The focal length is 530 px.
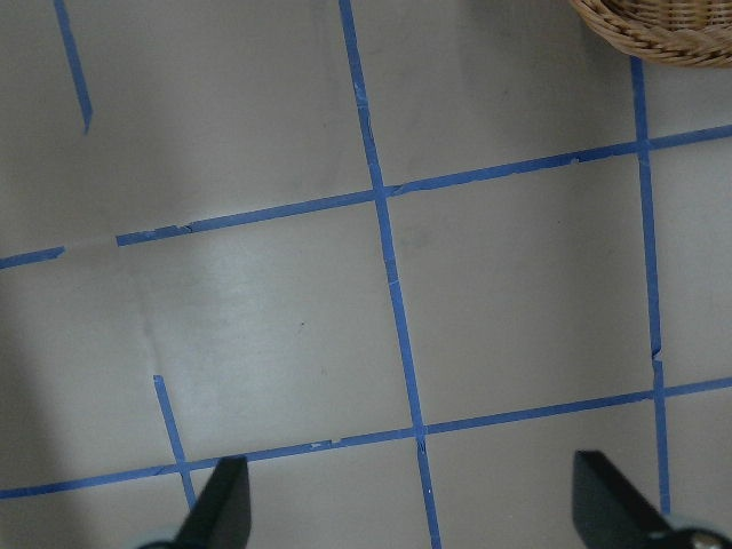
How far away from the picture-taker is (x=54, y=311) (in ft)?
1.69

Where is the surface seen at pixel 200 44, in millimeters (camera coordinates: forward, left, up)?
(459, 145, 199)

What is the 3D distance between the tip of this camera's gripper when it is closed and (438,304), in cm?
34.9

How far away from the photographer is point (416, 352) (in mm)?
515

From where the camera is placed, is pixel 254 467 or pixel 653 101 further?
pixel 254 467

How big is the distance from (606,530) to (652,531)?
1.6 cm

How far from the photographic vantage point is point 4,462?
0.55 metres

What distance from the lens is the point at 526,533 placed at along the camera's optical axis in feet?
1.82

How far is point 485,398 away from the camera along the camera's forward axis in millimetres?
523

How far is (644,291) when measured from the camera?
497 millimetres

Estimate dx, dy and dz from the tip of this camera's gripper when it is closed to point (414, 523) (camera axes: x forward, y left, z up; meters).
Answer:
(0.395, -0.036, -0.202)

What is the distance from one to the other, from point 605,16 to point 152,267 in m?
0.43

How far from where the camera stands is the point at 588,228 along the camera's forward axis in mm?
485

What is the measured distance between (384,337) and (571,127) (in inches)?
10.01

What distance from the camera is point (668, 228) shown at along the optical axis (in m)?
0.48

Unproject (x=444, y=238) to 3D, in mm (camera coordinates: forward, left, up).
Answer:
(490, -70, 33)

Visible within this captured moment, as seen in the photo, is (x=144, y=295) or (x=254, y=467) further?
(x=254, y=467)

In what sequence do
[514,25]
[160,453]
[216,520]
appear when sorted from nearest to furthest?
[216,520] → [514,25] → [160,453]

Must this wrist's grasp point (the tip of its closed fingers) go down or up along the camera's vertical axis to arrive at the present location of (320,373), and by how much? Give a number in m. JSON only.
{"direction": "down", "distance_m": 0.039}

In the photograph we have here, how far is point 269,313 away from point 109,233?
16.6cm

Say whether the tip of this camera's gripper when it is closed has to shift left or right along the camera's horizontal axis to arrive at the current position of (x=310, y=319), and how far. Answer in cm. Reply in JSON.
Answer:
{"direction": "left", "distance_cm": 6.7}

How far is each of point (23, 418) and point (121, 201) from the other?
25.2cm

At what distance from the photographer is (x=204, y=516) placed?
11.5 cm

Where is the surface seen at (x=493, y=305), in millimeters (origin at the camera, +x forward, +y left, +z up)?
(503, -118, -30)

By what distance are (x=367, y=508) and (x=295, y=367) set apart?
0.17 meters

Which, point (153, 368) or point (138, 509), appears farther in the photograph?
point (138, 509)

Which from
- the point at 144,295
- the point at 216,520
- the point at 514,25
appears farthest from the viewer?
the point at 144,295
